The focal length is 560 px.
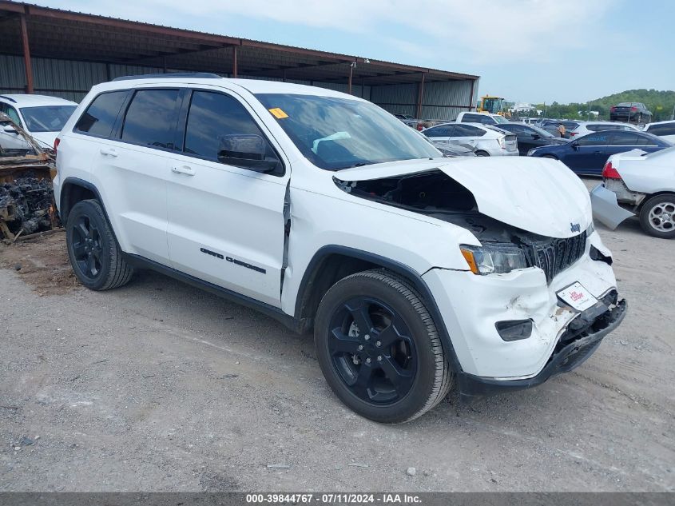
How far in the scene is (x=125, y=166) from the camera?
178 inches

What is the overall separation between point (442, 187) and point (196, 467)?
7.77 ft

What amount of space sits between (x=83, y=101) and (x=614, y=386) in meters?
5.30

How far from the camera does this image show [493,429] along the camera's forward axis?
3.29 m

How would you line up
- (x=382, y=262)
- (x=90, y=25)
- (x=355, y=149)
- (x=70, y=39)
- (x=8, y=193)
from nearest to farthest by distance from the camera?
(x=382, y=262), (x=355, y=149), (x=8, y=193), (x=90, y=25), (x=70, y=39)

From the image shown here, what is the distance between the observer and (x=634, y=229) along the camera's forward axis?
903 cm

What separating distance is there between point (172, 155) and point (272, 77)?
102 feet

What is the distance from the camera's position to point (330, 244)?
3219mm

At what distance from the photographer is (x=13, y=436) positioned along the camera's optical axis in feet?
10.0

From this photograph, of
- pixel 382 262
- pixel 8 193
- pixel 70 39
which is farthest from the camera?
pixel 70 39

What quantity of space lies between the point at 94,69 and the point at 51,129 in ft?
63.4

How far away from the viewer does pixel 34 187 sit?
7086 mm

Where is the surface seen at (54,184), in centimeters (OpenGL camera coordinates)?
(-279, 68, -548)

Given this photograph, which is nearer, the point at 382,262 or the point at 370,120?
the point at 382,262

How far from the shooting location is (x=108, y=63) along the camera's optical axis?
28.3 metres

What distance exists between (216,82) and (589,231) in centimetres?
284

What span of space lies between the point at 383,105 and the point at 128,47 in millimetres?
21349

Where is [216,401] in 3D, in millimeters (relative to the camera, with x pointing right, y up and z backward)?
(-757, -927, -3469)

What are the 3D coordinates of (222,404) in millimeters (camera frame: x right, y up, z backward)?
(-713, -935, -3445)

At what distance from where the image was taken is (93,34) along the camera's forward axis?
1964 centimetres

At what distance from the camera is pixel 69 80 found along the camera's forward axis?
27516mm

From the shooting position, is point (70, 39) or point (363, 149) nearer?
point (363, 149)

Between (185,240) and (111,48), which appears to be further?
(111,48)
